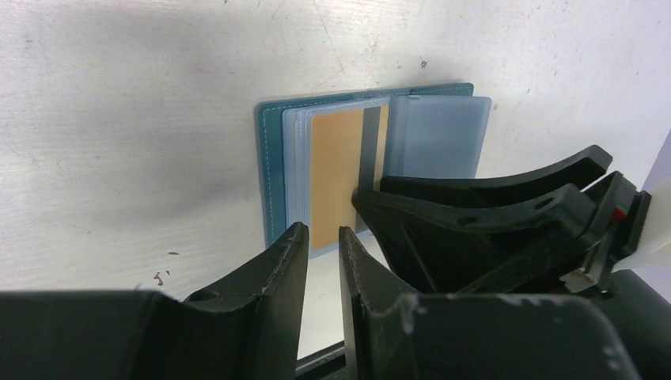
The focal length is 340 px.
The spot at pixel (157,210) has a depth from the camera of 0.166 m.
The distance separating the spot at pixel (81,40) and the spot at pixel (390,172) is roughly 0.172 m.
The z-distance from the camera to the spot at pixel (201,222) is 0.181 m.
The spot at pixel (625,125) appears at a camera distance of 0.434 m.
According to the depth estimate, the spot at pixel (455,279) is 0.168 m from the camera.
